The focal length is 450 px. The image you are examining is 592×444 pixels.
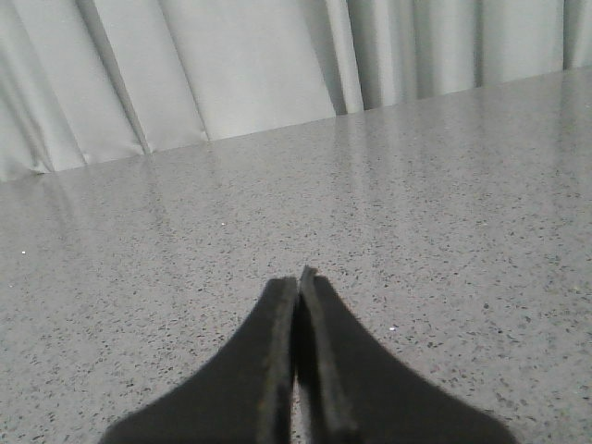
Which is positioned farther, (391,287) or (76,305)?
(76,305)

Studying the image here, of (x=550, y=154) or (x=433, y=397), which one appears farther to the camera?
(x=550, y=154)

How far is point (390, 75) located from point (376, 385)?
26.14 inches

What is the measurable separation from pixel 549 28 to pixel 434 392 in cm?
75.3

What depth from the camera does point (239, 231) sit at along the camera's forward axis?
1.230 feet

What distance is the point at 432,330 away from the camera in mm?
227

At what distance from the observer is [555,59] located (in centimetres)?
69.0

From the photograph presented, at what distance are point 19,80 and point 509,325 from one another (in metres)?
0.67

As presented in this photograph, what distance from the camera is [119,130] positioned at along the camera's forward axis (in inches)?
26.02

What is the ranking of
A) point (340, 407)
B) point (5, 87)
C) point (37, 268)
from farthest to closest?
point (5, 87)
point (37, 268)
point (340, 407)

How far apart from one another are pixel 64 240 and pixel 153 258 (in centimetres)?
12.7

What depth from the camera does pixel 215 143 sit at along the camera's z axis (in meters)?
0.66

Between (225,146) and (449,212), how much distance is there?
14.93 inches

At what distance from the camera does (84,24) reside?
1.977ft

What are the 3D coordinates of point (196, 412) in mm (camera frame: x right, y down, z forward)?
(-13, 28, 61)

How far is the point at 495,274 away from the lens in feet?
0.85

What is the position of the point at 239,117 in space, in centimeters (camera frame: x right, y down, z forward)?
(-8.6, -12.6, 67.6)

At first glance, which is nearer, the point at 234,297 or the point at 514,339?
the point at 514,339

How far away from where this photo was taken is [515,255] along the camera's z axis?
0.893 ft

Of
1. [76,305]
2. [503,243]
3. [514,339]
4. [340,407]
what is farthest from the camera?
[76,305]

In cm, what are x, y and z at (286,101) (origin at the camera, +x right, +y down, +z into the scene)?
(-1.6, -14.8, 67.0)

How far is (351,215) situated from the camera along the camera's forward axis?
364 millimetres

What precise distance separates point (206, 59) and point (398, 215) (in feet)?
1.36
